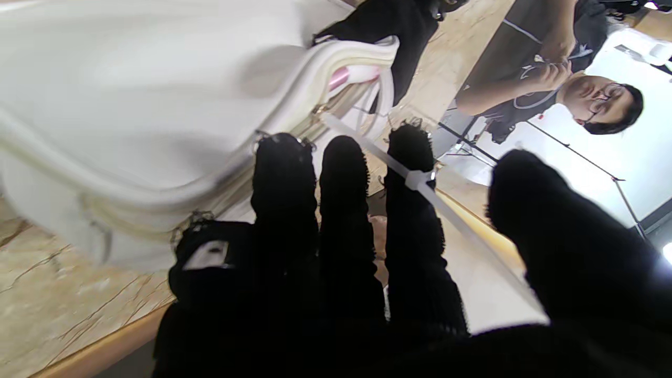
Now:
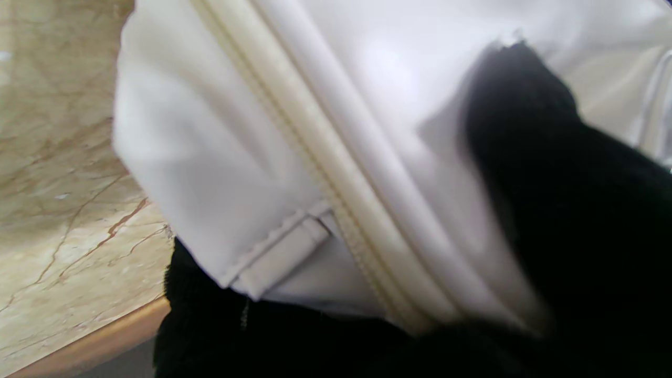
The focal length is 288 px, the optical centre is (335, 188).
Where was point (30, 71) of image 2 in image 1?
out of view
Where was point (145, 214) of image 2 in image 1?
[26, 238]
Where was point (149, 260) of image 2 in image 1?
[36, 298]
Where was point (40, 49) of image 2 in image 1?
out of view
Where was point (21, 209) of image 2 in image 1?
out of view
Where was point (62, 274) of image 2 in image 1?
out of view
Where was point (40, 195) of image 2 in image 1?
out of view
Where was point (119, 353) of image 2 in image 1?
out of view
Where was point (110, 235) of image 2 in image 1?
out of view
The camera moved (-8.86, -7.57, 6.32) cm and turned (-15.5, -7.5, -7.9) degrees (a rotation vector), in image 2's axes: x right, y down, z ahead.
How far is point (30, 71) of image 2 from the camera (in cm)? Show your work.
In image 1: out of view, so can't triangulate
Depth by eye ≈ 9.2 cm
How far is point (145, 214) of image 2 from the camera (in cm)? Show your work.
In image 1: (26, 238)
Lens distortion: too large to triangulate
Depth by eye ≈ 19.4 cm
